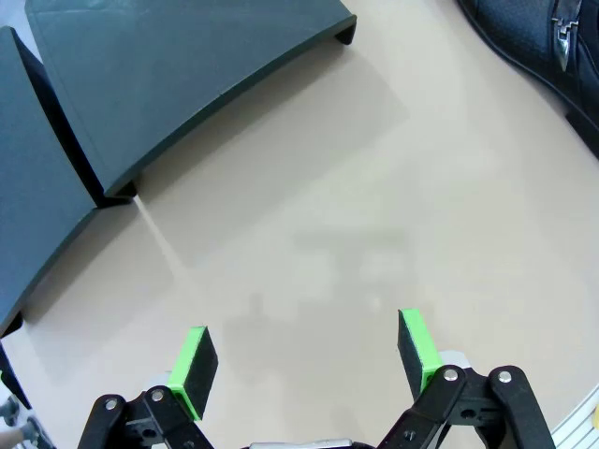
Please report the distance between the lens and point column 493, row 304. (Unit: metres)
The depth is 0.225 m.
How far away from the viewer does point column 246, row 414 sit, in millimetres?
245 mm from the camera.
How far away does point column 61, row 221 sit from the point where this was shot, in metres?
Close to 0.212 m.
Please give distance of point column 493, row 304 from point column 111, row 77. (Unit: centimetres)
That's roughly 33.1 cm.
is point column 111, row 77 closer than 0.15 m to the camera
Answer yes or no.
no
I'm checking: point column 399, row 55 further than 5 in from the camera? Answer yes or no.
yes
